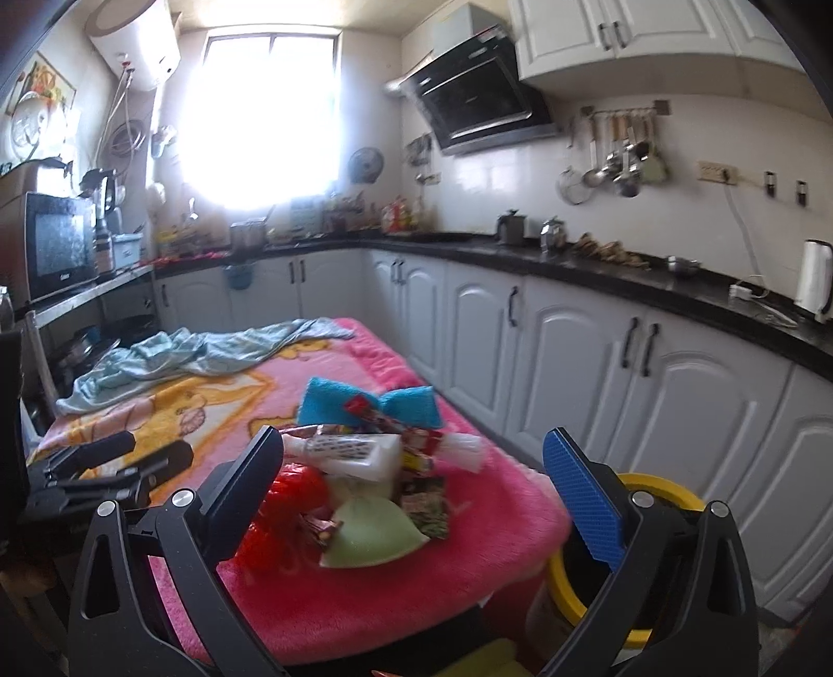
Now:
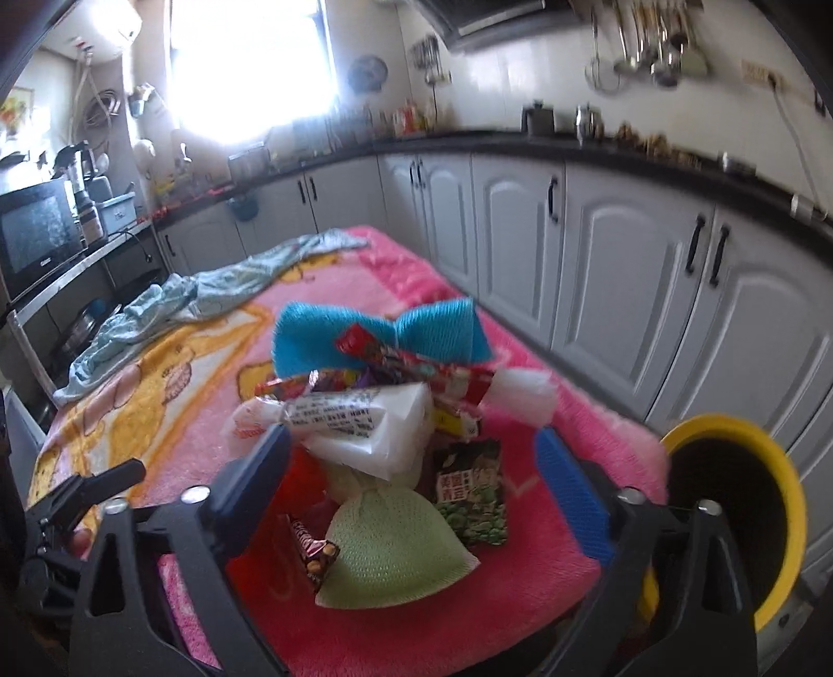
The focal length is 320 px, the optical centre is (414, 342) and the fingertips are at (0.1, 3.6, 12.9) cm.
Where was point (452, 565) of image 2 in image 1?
[412, 540]
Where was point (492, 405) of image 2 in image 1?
[441, 456]
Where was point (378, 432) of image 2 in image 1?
[372, 455]
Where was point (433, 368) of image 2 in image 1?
[404, 427]
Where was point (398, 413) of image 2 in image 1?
[384, 446]
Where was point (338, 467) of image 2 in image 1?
[338, 480]
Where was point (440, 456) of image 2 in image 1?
[404, 485]
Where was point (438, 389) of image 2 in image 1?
[405, 441]
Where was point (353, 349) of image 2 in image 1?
[355, 409]
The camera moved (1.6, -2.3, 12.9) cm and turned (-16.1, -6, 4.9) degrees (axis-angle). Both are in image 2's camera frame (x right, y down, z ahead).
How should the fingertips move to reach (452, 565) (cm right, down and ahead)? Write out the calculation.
Same point in image 1: (412, 540)
Lens distortion: significant, but it mostly cancels in the depth
With the camera's turn undone = (412, 540) rotated by (16.1, 6, -4.9) degrees = (456, 431)
Disparity in y = 431 − 565 = -134 px
Pixels from centre = 431 − 342 = 89 px
Depth = (focal length × move down − pixels from centre × move ahead) / disparity = (320 × (-2.3) − 89 × 12.9) / (-134) = (-736 − 1148.1) / (-134) = -1884.1 / (-134) = 14.1 cm
Right of the camera ≈ 2.1 cm
Down from the camera ≈ 12.1 cm
From the fingertips = (right, down, depth) − fingertips = (2.1, 12.1, 14.1) − (0.1, 3.6, 12.9) = (2.0, 8.5, 1.2) cm
Between the fingers? no
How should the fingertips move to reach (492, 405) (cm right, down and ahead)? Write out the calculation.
Same point in image 1: (441, 456)
Lens distortion: too large to triangulate
Depth by eye ≈ 24.0 cm
Right of the camera ≈ 6.1 cm
Down from the camera ≈ 4.9 cm
From the fingertips = (right, down, depth) − fingertips = (6.1, 4.9, 24.0) − (0.1, 3.6, 12.9) = (6.0, 1.3, 11.1) cm
Between the fingers? no
